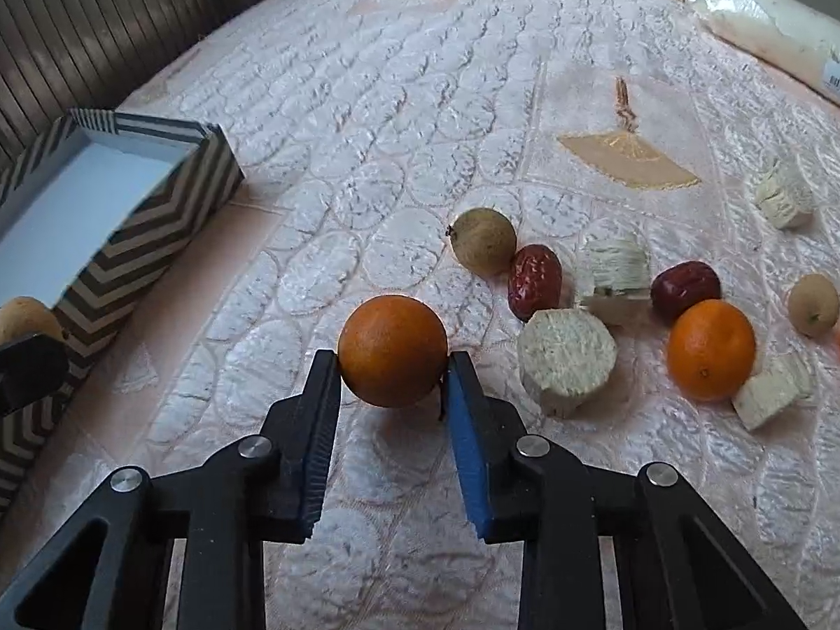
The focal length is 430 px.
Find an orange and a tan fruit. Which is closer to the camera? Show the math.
Orange: pixel (712, 347), depth ~ 9.9 cm
Tan fruit: pixel (483, 236), depth ~ 14.6 cm
Depths: 9.9 < 14.6
Closer to the camera: orange
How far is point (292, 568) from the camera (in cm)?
10.3
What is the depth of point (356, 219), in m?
0.19
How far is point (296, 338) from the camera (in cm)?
15.4
